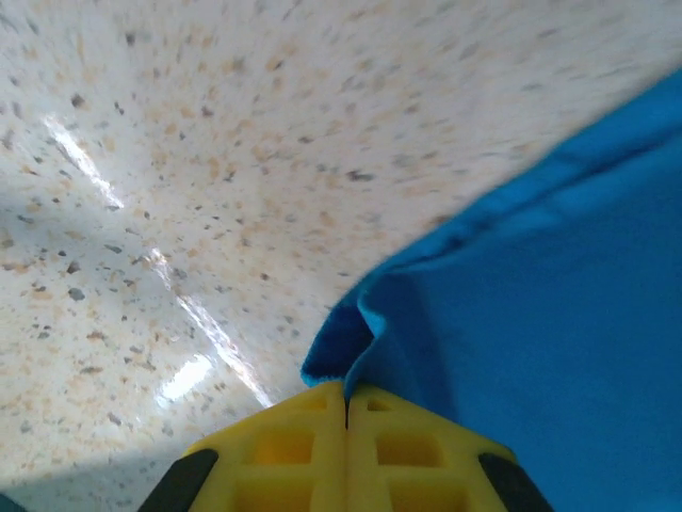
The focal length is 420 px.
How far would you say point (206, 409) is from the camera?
0.125 m

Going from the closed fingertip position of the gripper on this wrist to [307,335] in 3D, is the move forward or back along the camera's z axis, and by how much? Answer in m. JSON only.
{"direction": "forward", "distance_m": 0.028}

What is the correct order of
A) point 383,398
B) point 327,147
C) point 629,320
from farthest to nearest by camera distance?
point 629,320
point 327,147
point 383,398

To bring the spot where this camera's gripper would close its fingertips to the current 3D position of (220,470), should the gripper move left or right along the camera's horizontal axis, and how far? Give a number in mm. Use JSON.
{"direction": "left", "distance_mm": 18}

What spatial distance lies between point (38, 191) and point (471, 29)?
10.6cm

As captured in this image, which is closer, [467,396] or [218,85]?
[218,85]

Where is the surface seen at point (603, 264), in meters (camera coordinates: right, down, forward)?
(0.081, 0.003, 0.127)

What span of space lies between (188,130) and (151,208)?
0.068ft

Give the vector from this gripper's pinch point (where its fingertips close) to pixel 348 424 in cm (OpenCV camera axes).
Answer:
(0.0, -0.5, -2.2)

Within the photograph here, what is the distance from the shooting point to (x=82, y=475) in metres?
0.125

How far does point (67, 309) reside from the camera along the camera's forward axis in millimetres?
105

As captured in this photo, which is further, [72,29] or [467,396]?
[467,396]

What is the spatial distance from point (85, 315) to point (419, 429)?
8.8cm

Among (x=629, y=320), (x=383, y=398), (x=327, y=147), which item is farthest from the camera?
(x=629, y=320)

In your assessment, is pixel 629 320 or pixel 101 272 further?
pixel 629 320

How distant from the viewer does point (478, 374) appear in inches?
5.41

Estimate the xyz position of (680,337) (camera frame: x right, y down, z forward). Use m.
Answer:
(0.122, 0.029, 0.147)

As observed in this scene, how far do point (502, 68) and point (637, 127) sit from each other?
0.042 m

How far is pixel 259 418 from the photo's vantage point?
0.073 meters

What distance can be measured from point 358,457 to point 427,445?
0.015 meters

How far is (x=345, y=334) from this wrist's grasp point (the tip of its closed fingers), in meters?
0.027

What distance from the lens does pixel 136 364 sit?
11.4 centimetres

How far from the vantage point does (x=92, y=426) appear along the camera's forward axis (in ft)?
0.392

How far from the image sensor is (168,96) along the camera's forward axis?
0.090m

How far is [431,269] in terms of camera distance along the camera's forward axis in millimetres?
117

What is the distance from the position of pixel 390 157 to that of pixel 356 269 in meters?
0.032

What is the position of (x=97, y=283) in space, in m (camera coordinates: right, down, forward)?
(-0.061, 0.007, 0.103)
